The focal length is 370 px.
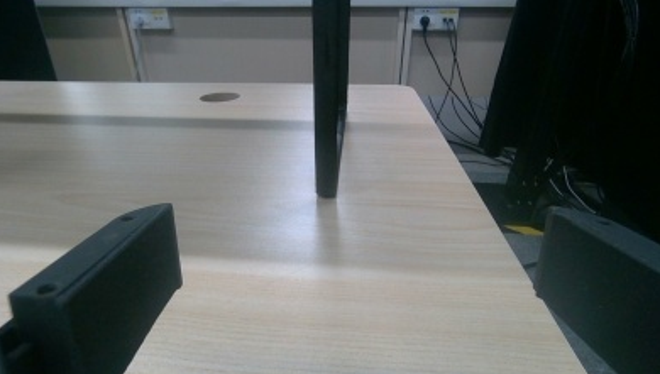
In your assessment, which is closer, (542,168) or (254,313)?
(254,313)

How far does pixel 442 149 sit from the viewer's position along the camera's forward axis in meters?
0.310

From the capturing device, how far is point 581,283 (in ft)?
0.258

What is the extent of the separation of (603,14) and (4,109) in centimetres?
134.1

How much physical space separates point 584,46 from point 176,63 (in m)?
1.535

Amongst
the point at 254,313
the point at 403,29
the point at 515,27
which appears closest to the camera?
the point at 254,313

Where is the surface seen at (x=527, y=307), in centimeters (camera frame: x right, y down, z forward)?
(8.3, 5.1, 15.5)

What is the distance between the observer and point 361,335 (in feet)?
0.464

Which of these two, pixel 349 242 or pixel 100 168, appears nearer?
pixel 349 242

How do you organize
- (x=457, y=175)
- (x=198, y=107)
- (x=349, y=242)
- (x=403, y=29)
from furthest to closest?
(x=403, y=29), (x=198, y=107), (x=457, y=175), (x=349, y=242)

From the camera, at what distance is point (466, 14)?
4.742ft

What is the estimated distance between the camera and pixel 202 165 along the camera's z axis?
27.9cm

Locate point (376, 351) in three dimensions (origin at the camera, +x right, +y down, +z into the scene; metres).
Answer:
(0.017, 0.061, 0.135)

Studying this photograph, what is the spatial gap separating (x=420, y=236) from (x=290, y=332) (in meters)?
0.092

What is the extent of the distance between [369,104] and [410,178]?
0.194m

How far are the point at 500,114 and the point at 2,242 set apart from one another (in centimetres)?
135.5

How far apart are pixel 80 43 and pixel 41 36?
378mm

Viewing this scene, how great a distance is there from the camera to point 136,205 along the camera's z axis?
225 mm

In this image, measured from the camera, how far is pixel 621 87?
3.388 ft

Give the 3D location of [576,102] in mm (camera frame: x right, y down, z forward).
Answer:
(782, -269, 1186)

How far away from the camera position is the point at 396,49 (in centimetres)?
152.3

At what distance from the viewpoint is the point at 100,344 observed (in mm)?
60

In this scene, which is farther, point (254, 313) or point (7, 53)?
point (7, 53)
